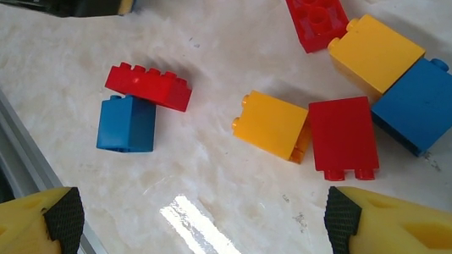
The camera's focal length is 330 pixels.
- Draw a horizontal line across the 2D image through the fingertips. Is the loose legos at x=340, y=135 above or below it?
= Above.
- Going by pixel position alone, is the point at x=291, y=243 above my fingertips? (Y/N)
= N.
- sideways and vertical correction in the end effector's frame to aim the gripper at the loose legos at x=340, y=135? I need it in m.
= right by 0.074, down by 0.033
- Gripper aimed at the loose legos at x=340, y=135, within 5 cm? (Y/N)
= N.
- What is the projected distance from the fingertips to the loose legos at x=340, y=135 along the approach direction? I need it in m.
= 0.079
